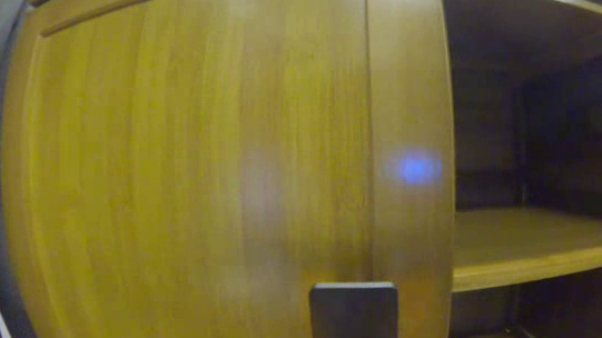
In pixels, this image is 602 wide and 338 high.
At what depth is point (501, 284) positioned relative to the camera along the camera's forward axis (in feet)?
0.678

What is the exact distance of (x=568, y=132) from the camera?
0.396 m

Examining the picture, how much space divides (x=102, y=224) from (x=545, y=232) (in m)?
0.374

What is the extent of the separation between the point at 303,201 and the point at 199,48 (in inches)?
4.10

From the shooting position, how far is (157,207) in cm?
17.8

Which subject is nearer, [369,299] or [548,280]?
[369,299]

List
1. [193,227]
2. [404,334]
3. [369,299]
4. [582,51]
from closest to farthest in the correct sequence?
[369,299] → [404,334] → [193,227] → [582,51]

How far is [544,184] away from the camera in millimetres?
455

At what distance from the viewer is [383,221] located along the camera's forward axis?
0.499 ft

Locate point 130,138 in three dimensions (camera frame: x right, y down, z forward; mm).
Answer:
(-94, -20, 180)

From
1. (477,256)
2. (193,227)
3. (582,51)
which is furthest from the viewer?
(582,51)

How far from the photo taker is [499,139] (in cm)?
51.7

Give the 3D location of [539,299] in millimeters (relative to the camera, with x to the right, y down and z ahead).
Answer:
(393, 247, 461)

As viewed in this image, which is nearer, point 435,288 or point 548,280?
point 435,288

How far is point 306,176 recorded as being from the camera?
6.44 inches

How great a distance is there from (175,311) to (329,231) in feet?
0.345

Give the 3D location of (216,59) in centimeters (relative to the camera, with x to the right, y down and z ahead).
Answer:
(-4.4, -6.3, 17.0)

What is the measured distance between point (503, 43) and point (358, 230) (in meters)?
0.314

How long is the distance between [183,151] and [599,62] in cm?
46.5

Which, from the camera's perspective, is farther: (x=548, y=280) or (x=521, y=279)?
(x=548, y=280)

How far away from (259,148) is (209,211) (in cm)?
4.3

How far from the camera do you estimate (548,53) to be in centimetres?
32.9

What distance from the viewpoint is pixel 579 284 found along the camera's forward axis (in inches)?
14.07
